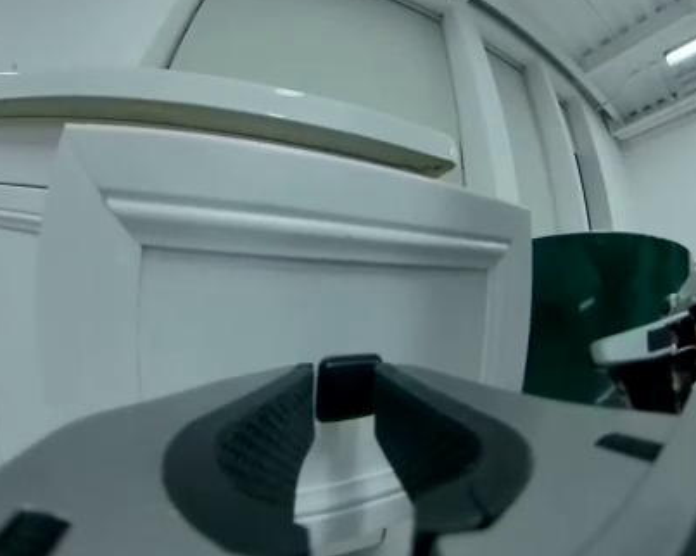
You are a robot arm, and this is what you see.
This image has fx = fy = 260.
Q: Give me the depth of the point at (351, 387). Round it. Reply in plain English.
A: The point at (351, 387) sits about 0.11m away.
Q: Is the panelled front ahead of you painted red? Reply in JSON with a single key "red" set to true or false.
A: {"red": false}
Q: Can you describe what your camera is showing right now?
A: My gripper is in front of a white panelled cabinet front beneath a pale countertop, with a dark green curved object to the right and tall window-like panels behind.
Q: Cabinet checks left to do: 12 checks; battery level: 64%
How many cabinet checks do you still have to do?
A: I still have 12 cabinet checks left to do.
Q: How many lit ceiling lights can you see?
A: One ceiling light
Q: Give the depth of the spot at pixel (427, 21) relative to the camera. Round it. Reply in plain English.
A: It's about 1.28m away.
